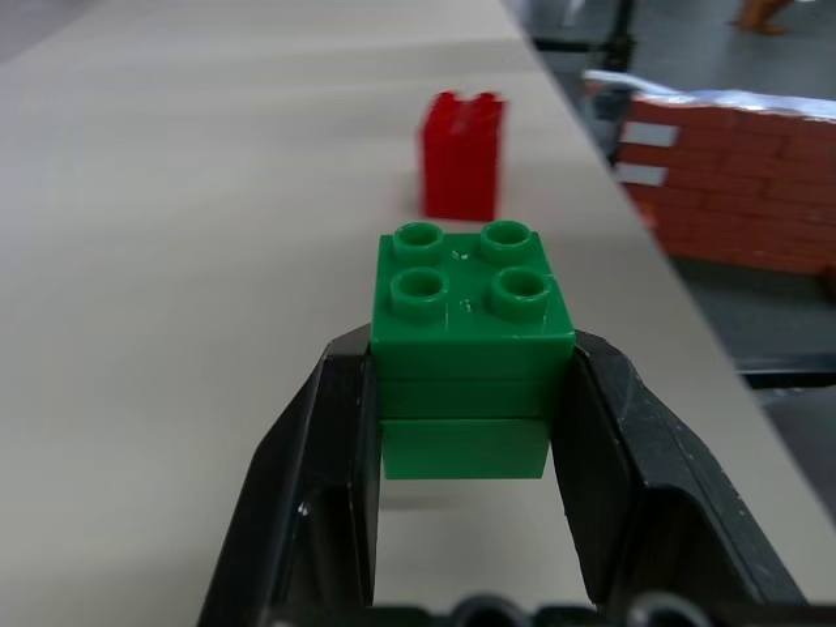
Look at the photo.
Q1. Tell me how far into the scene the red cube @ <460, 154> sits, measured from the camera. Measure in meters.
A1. 0.192 m, roughly.

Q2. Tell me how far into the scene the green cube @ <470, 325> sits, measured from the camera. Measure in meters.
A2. 0.081 m, roughly.

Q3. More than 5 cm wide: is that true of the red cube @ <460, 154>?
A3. No.

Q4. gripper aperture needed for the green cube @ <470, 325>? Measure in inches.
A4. Approximately 1.2 in.

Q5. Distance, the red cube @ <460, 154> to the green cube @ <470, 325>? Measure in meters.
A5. 0.127 m

